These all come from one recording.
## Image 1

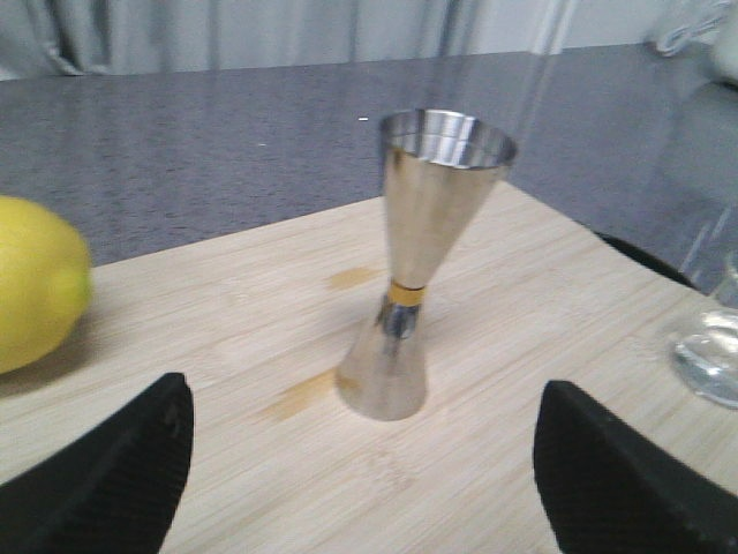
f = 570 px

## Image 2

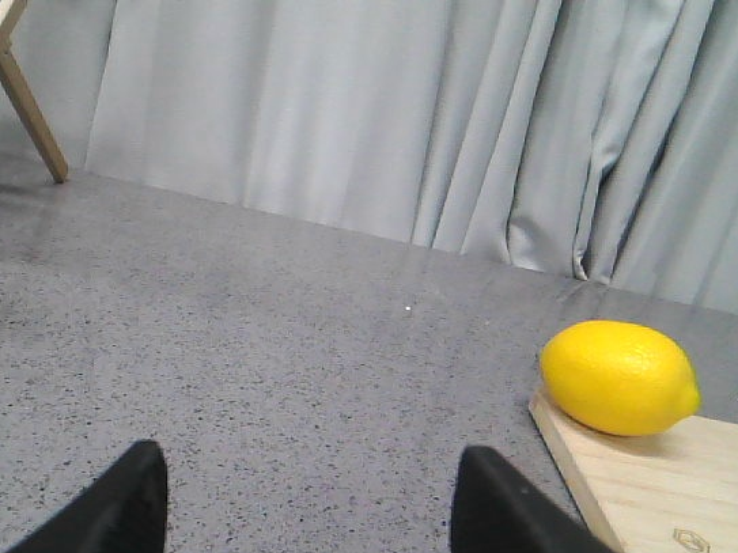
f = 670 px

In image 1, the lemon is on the left.
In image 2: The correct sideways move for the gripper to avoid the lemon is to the left.
